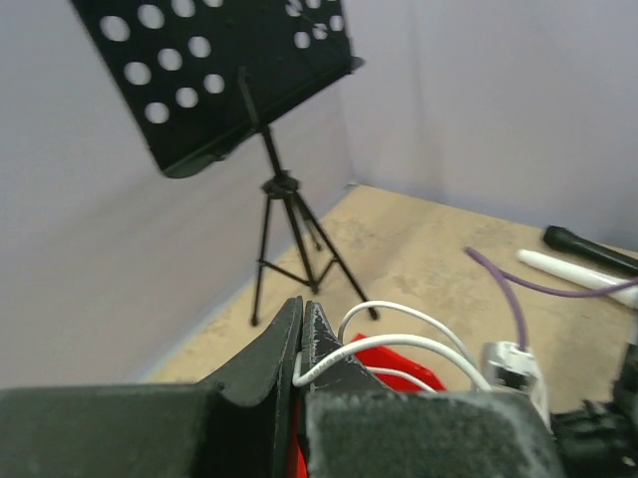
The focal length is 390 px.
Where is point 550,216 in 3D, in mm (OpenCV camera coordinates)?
(506, -57, 865)

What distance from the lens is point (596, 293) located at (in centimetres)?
71.3

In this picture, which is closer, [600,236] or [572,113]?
[572,113]

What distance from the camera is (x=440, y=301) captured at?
775mm

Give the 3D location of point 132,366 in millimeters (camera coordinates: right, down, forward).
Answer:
(-391, 253, 780)

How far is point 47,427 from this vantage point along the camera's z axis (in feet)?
0.103

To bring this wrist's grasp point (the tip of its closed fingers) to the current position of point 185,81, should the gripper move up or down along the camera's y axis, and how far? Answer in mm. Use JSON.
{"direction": "up", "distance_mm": 210}

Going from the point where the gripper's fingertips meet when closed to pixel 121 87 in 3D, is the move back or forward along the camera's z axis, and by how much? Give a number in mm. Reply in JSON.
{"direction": "forward", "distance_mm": 245}

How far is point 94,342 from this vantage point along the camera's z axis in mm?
710

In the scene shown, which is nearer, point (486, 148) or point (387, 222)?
point (486, 148)

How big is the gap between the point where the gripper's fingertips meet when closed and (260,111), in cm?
43.7

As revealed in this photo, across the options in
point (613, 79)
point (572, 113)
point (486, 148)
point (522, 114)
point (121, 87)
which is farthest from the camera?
point (486, 148)

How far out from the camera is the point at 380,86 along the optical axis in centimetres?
94.9

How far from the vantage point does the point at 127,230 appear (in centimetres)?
70.8

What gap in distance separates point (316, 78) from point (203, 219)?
0.393 m

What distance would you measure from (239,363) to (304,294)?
77.9cm

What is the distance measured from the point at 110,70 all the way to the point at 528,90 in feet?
2.355

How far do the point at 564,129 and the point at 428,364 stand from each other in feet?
1.711

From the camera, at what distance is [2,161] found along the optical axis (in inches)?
21.47

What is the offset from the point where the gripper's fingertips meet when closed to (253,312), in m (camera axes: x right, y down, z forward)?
(-0.140, 0.121, 0.658)

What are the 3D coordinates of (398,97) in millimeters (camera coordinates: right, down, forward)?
(176, -350, 935)

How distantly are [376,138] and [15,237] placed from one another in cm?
81.7

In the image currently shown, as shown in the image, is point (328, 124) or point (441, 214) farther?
point (328, 124)

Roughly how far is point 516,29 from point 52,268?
2.967 feet

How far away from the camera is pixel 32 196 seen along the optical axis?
22.97 inches

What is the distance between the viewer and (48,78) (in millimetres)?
560

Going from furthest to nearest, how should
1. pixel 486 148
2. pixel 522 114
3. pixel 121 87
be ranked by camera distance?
pixel 486 148 → pixel 522 114 → pixel 121 87
